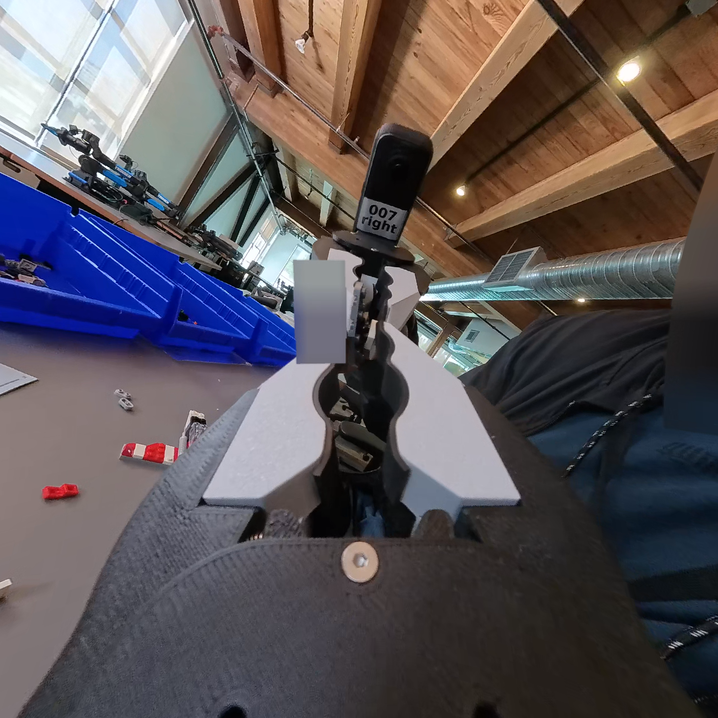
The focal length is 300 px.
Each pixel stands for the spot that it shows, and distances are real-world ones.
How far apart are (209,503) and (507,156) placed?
13.700ft

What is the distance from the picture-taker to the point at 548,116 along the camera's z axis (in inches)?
101.66

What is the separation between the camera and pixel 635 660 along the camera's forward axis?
1.70 inches

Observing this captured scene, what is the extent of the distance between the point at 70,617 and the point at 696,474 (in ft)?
1.25

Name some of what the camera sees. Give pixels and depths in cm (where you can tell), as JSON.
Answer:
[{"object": "red-and-white brick strip", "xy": [149, 452], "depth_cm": 26.7}, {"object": "small grey lego assembly", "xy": [355, 310]}]

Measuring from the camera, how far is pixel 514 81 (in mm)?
2519

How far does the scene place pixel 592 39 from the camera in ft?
6.53

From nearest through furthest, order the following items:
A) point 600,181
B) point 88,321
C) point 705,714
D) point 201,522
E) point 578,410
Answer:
point 201,522, point 705,714, point 578,410, point 88,321, point 600,181

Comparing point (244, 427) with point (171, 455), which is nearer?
point (244, 427)

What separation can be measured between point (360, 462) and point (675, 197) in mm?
3697

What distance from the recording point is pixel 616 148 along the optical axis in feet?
7.90

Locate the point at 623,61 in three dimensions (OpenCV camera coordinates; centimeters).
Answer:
(175.0, -196.5, 199.0)

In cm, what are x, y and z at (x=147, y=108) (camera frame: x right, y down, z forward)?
(-242.9, -288.6, 346.7)

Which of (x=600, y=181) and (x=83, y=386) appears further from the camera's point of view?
(x=600, y=181)

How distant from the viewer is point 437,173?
4.11 meters

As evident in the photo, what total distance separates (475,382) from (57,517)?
45.5 cm

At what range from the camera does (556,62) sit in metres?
2.22

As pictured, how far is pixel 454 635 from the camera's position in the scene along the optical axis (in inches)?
1.68
